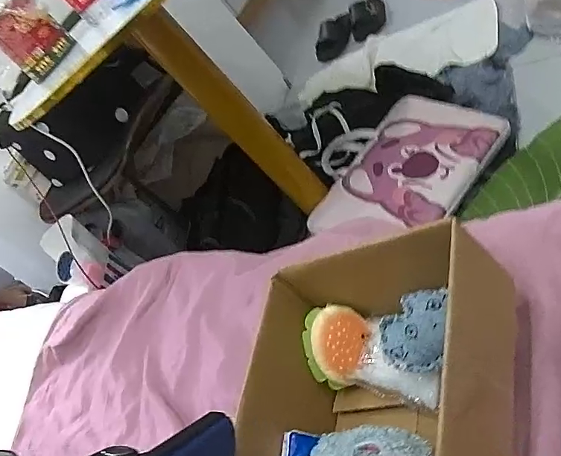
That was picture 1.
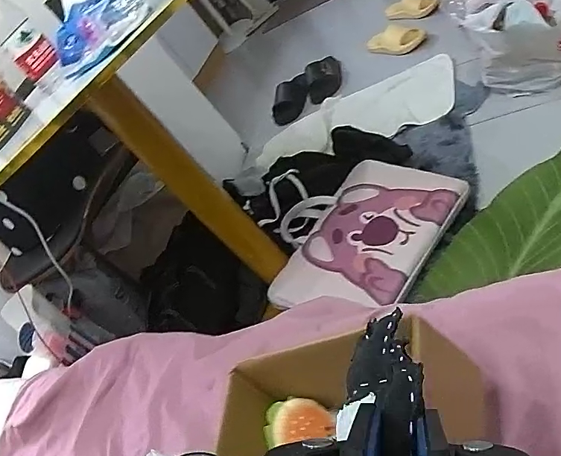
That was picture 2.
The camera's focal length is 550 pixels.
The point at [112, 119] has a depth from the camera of 95.5 cm.
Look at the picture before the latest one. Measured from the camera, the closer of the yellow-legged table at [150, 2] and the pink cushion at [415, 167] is the yellow-legged table.
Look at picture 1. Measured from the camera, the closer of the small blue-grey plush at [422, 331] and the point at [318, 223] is the small blue-grey plush at [422, 331].
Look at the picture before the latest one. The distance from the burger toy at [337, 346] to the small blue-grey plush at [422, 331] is 7.6 cm.
